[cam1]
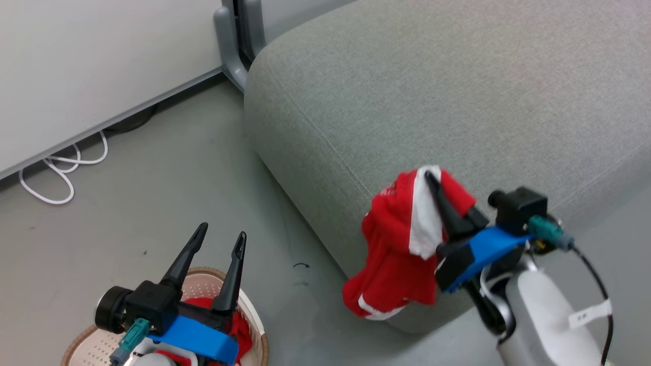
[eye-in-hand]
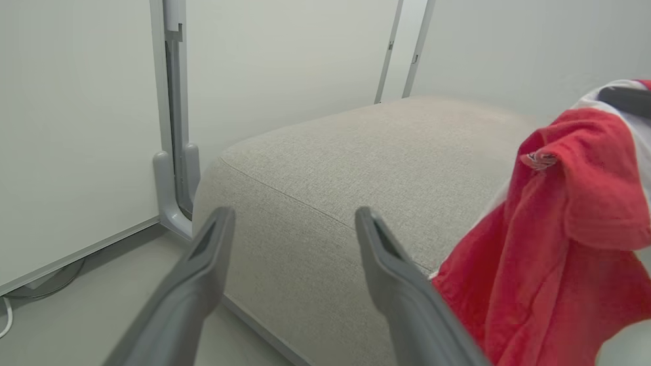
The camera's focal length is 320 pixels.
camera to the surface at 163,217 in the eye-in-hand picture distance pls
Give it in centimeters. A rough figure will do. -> 75 centimetres.
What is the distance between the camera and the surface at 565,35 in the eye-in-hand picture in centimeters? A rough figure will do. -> 112 centimetres.
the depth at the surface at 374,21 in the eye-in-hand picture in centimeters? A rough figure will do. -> 127 centimetres.
